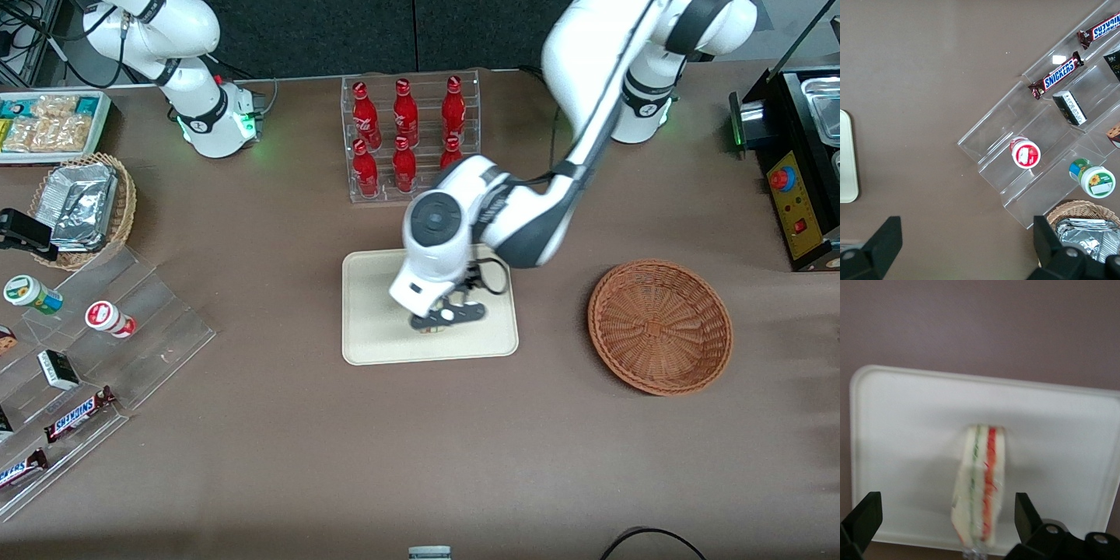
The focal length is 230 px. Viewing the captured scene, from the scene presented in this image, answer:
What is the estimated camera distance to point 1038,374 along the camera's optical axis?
0.987 ft

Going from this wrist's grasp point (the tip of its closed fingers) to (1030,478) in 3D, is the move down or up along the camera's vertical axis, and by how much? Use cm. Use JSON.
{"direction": "down", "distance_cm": 3.0}

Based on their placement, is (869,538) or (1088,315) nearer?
(869,538)

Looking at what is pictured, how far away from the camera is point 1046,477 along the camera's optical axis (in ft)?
1.09

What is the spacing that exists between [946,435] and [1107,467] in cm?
23.4

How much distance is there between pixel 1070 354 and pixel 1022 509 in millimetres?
236

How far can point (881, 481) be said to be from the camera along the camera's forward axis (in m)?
0.33

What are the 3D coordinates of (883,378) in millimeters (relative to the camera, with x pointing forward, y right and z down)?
(296, -129, -56)

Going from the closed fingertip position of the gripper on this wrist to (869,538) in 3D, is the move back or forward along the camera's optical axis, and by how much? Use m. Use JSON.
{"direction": "back", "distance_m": 0.035}

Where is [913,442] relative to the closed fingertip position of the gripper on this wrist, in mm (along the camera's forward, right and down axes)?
(154, -73, -22)

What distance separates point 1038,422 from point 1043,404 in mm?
26

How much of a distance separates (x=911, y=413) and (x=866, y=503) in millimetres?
193

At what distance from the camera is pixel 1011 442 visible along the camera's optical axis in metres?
0.32

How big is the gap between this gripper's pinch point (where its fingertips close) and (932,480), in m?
0.18

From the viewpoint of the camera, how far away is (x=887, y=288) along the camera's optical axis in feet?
0.90

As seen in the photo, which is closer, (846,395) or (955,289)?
(955,289)

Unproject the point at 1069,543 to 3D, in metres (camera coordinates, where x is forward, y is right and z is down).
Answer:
(0.102, 0.040, 0.055)

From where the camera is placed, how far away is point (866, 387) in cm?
29.8

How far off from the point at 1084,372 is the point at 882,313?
0.27 meters

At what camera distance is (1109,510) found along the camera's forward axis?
1.132ft

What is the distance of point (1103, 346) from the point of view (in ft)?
0.97

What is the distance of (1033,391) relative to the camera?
30.5cm

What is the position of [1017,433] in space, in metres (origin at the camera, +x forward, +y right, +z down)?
(0.316, 0.052, 0.019)

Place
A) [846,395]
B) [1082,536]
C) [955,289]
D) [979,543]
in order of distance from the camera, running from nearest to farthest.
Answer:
[979,543] → [955,289] → [846,395] → [1082,536]

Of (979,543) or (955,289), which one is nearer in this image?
(979,543)

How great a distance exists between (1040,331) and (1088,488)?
23.1 centimetres

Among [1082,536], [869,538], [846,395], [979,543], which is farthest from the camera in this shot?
[1082,536]
